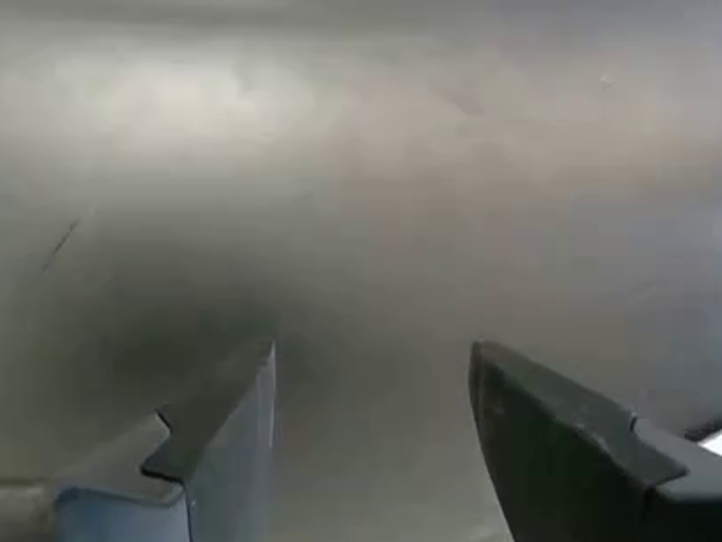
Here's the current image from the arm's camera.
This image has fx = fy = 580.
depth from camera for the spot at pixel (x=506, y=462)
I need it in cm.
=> 8.8 centimetres
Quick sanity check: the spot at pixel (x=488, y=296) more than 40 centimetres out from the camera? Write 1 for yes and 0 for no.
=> 0
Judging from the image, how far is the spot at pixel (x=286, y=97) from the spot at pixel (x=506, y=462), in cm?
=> 11.5 centimetres
